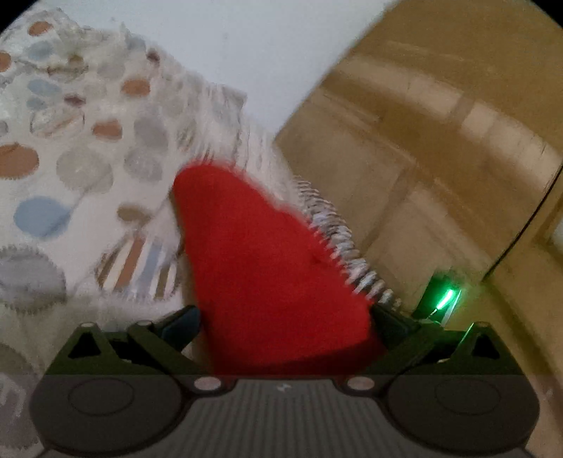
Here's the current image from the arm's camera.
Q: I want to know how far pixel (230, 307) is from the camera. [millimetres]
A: Approximately 145 millimetres
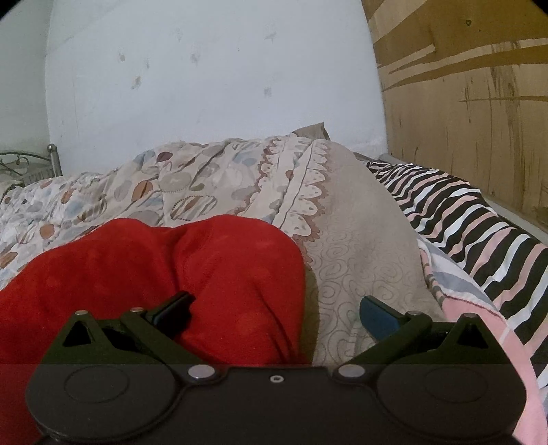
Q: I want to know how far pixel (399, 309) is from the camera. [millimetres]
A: Approximately 141 millimetres
